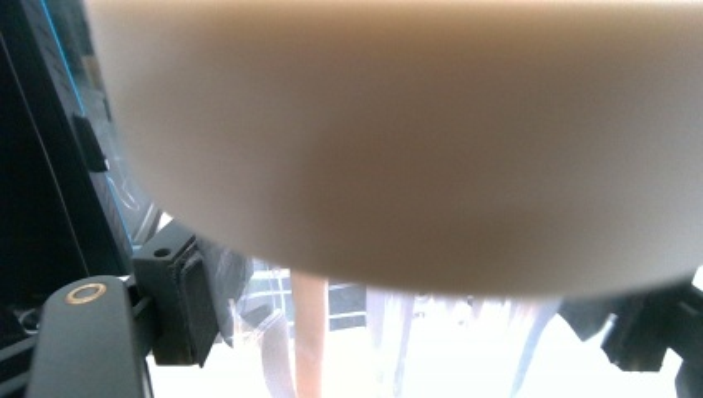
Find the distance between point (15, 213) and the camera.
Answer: 98.6 cm
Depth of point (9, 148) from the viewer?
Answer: 91.1 cm
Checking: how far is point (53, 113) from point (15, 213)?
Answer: 29.8 cm
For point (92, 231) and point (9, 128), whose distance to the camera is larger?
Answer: point (92, 231)
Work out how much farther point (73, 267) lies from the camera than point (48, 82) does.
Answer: 18.0 cm
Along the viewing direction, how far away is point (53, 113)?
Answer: 95.8 cm
